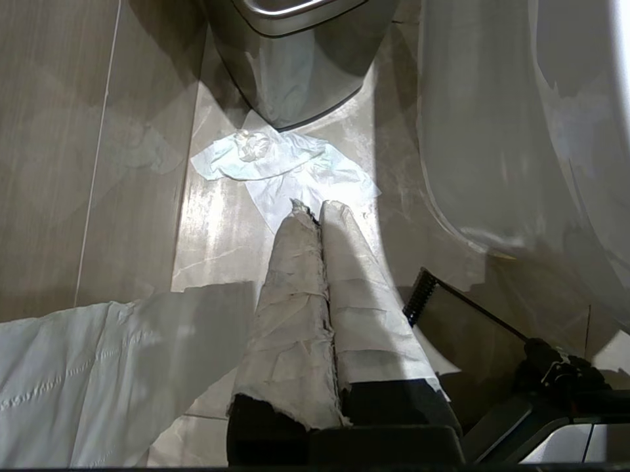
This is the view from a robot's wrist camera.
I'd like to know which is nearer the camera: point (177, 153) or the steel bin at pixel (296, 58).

the steel bin at pixel (296, 58)

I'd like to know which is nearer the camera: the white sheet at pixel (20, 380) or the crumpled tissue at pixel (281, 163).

the white sheet

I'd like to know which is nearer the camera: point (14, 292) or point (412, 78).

point (14, 292)

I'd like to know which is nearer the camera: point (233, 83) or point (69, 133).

point (69, 133)

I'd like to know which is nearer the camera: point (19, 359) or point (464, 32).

point (19, 359)

